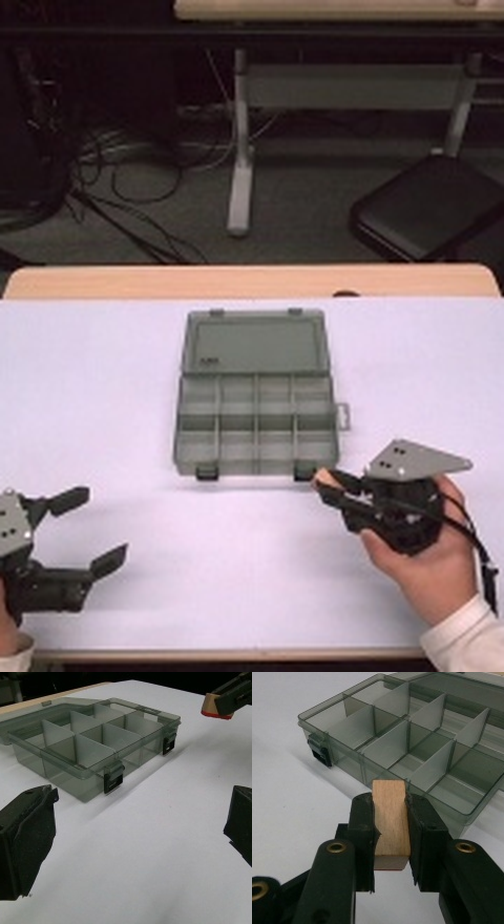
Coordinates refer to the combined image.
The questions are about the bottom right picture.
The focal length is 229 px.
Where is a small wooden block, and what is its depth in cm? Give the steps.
Position in the image: (389, 822)
Endpoints: (390, 780), (392, 869)
Size in the image = √((392 - 390)² + (869 - 780)²) = 89 px
True size ≈ 3.4 cm
Distance = focal length × true size / size in the image = 229 × 3.4 / 89 = 8.7 cm
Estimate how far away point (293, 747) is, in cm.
27.2
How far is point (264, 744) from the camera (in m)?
0.281
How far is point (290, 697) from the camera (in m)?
0.355
